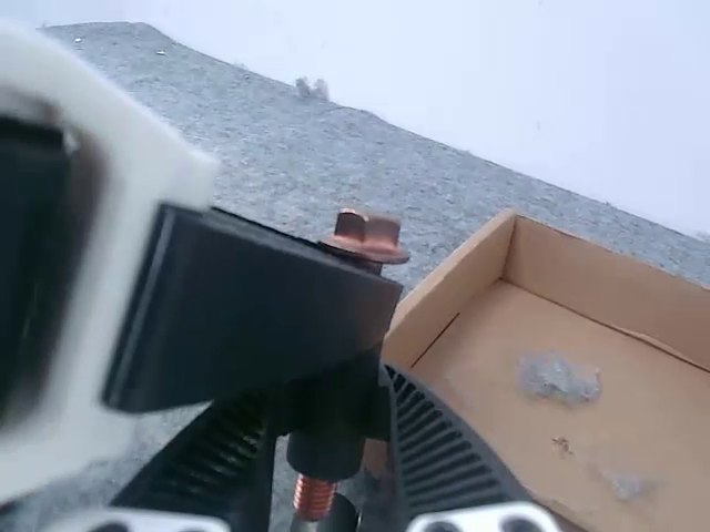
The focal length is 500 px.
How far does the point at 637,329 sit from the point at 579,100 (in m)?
0.18

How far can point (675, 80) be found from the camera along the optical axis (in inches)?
12.77

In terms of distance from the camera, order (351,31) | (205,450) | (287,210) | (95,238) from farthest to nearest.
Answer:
(351,31) → (287,210) → (205,450) → (95,238)

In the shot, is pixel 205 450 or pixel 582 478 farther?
pixel 582 478

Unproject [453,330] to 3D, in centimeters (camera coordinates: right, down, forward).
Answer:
(5.1, 3.5, 24.9)

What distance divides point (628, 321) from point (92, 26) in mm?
620

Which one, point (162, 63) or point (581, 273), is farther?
point (162, 63)

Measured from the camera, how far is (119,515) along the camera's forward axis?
7.0 cm

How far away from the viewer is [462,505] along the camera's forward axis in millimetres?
78

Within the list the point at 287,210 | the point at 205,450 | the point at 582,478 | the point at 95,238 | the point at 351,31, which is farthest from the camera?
the point at 351,31

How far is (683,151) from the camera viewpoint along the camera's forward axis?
339 millimetres

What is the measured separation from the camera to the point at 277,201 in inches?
12.65

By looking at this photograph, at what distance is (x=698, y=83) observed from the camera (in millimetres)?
318

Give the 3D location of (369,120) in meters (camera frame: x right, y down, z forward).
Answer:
(0.018, -0.127, 0.455)

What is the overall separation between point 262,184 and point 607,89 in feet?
0.80

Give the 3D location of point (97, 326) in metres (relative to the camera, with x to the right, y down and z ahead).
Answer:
(-0.029, 0.007, 0.057)

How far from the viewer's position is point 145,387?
6.0 centimetres

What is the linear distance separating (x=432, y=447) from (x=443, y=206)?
0.885 feet

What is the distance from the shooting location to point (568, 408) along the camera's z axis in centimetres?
21.9

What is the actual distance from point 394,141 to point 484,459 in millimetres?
365

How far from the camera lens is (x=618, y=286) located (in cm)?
25.4

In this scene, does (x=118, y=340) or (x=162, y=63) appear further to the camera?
(x=162, y=63)

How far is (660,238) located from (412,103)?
21.8 cm
